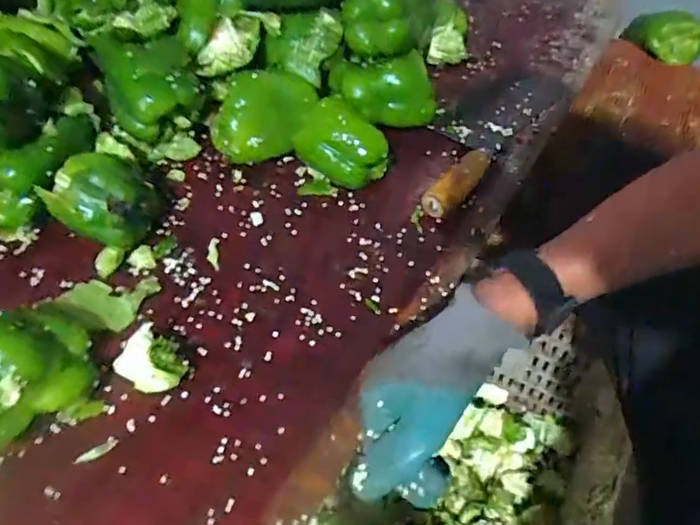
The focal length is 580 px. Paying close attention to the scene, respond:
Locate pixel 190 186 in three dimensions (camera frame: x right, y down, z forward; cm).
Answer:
(-15.6, -7.5, 58.0)

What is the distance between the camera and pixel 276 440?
1.443 feet

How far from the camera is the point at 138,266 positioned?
531 mm

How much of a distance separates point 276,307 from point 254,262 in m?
0.051

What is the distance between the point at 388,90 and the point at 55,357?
379mm

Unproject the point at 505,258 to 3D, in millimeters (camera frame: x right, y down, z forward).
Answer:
(150, -4, 554)

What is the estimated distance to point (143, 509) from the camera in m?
0.412

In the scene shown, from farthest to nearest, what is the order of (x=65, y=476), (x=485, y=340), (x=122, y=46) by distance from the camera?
(x=122, y=46), (x=65, y=476), (x=485, y=340)

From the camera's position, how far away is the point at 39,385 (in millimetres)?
421

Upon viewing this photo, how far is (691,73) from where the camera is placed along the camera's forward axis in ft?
2.533

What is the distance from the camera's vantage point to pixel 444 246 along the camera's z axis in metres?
0.545

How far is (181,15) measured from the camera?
1.976 ft

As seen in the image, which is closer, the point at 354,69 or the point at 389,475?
the point at 389,475

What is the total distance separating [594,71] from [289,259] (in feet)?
1.680

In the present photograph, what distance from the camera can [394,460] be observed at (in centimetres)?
35.3

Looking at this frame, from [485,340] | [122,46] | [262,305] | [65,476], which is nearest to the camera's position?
[485,340]

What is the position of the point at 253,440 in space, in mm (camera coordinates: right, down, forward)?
(-72, 133, 439)

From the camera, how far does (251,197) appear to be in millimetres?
577

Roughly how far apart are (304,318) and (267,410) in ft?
0.280

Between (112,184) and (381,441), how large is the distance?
0.319 m

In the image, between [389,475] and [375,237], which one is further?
[375,237]

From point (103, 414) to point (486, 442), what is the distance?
47.8cm

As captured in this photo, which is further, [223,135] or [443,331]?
[223,135]
